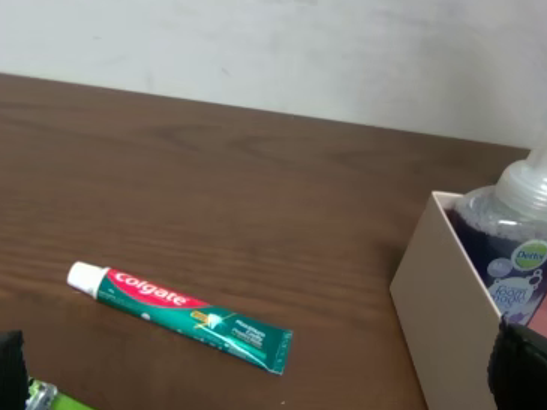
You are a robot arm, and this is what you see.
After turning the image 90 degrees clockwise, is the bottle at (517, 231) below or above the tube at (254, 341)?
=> Below.
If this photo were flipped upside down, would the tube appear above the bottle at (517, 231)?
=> Yes.
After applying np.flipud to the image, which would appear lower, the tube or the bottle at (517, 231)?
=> The bottle.
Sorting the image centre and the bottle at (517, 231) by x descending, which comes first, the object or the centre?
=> The object.
